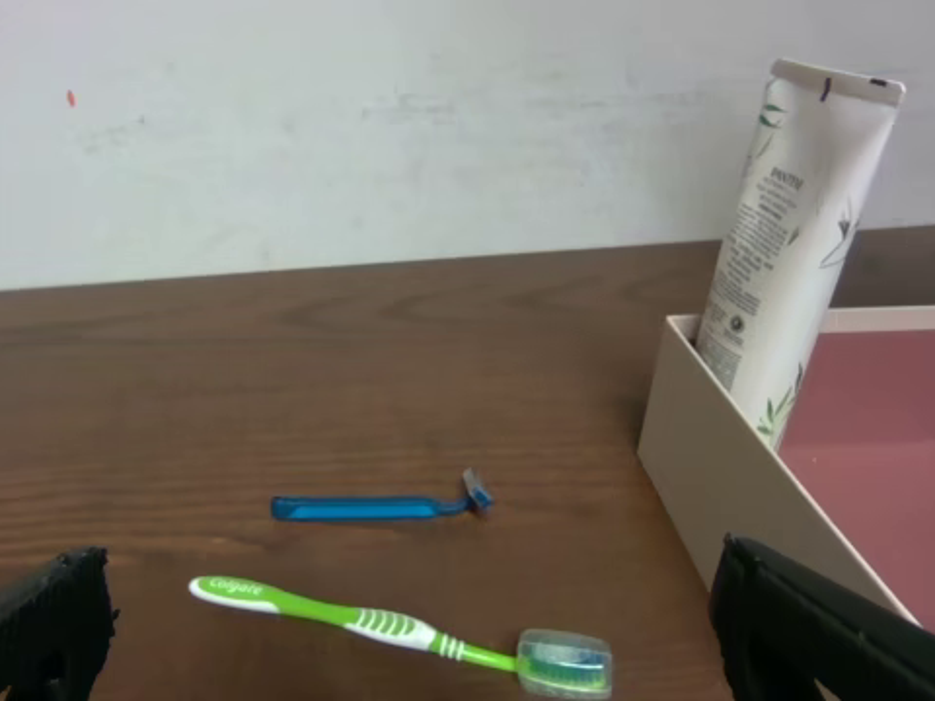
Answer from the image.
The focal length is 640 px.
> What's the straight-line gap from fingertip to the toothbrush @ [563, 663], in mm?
188
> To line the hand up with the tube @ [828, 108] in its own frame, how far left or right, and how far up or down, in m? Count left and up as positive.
(-0.162, 0.051)
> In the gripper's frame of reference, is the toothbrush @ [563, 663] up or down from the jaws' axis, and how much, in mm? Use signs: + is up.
-146
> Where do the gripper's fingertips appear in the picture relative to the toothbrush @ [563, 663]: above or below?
above
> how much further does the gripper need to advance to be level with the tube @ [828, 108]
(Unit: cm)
18.0
